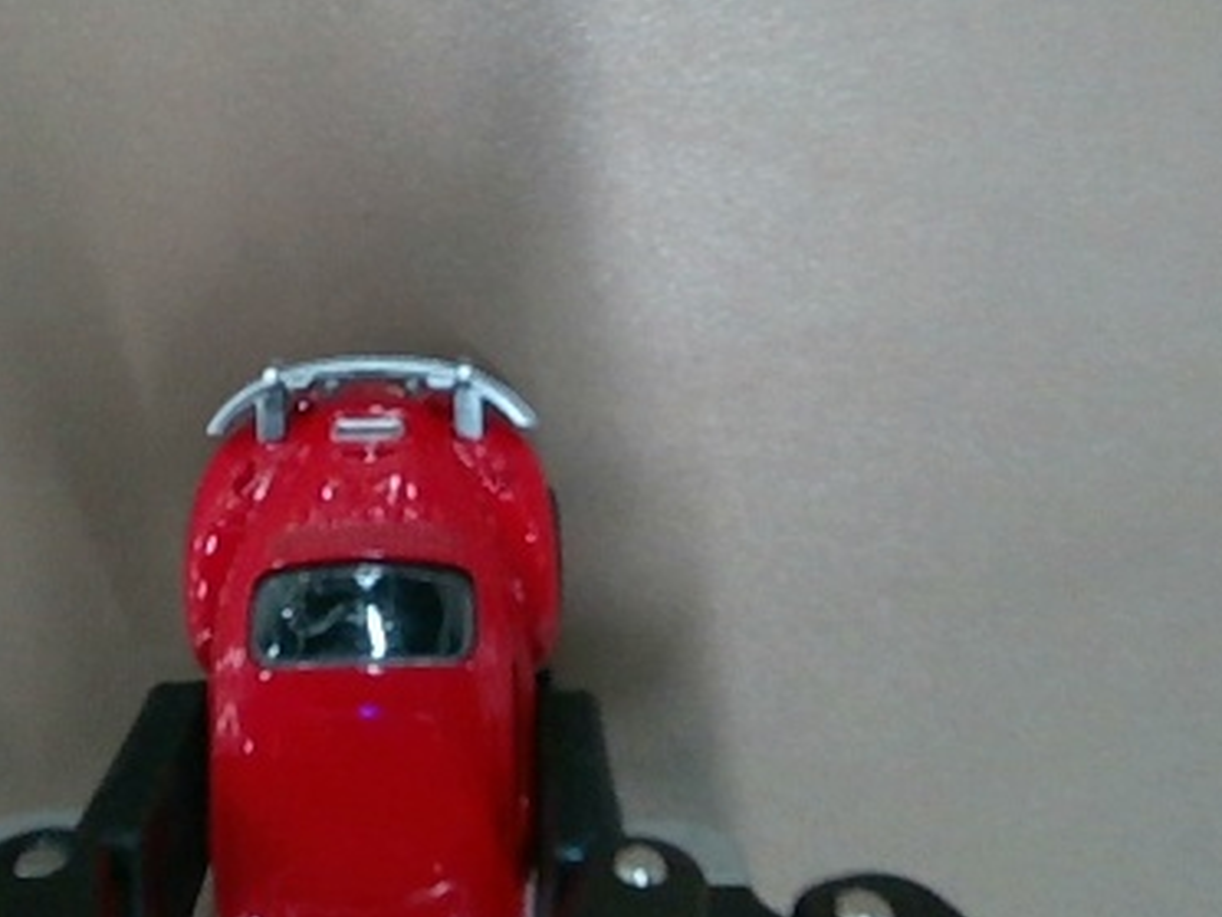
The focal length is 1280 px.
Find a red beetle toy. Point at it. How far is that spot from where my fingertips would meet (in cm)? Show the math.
Where the fingertips would meet: at (381, 767), depth ≈ 16.4 cm
Red beetle toy: at (372, 547), depth ≈ 14.4 cm
Forward = object depth - fingertip depth = 14.4 - 16.4 = -2.0 cm
Right of the fingertips ≈ 0.0 cm
Down from the fingertips ≈ -3.2 cm
Distance = sqrt(forward^2 + right^2 + down^2) = sqrt((-2.0)^2 + 0.0^2 + (-3.2)^2) = 3.8 cm
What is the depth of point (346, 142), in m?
0.160
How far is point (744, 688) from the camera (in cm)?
17.0
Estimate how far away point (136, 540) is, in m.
0.165
